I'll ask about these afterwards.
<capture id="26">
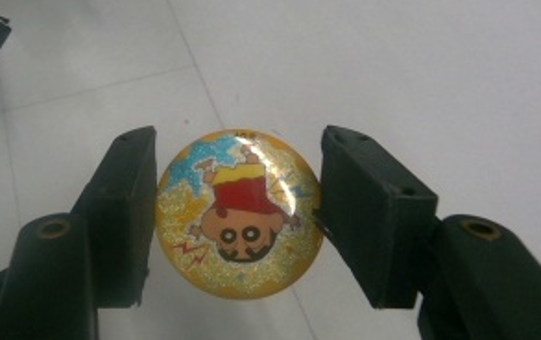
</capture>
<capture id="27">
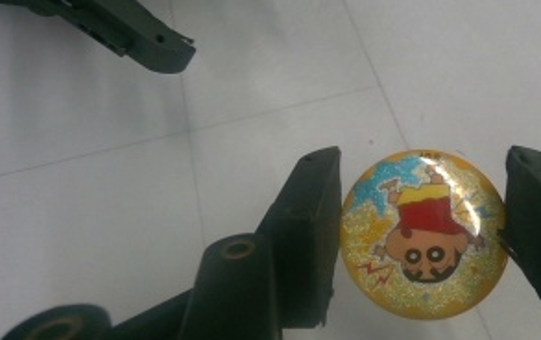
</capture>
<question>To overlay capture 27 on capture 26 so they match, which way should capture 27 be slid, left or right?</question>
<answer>left</answer>
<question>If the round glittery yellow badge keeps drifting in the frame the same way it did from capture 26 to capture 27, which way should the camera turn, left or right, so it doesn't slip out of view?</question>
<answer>right</answer>
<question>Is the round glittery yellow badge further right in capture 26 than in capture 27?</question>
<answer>no</answer>
